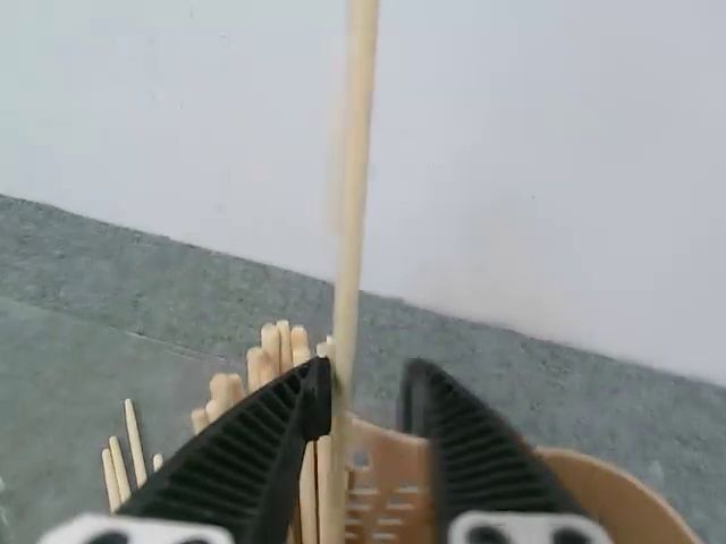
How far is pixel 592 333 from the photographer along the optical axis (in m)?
0.466

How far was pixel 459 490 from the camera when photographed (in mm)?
86

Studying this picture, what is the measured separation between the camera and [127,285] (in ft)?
1.348

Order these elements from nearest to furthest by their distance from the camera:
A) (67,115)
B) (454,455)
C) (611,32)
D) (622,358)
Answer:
(454,455)
(611,32)
(67,115)
(622,358)

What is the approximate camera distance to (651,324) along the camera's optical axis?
0.448 metres

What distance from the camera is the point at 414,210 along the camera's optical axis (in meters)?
0.410

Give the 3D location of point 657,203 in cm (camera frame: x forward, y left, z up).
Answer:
(37.4, -20.6, 5.0)

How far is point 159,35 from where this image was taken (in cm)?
35.0

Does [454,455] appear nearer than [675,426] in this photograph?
Yes

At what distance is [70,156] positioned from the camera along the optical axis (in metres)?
0.428

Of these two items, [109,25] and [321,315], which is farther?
[321,315]

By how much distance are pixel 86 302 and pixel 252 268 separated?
0.129m

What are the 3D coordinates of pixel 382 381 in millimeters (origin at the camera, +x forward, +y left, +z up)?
(395, -6, -84)

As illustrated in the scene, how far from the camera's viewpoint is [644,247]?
0.400 meters

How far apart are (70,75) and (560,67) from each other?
347 mm

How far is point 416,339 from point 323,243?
0.116 meters

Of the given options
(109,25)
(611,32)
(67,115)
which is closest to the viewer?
(611,32)

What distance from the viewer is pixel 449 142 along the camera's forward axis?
1.205 feet

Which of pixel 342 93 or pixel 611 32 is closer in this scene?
pixel 611 32

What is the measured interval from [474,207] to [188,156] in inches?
9.08

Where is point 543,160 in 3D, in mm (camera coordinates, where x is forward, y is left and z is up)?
(365, -121, 80)

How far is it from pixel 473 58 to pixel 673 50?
118mm

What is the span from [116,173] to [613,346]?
0.463 m
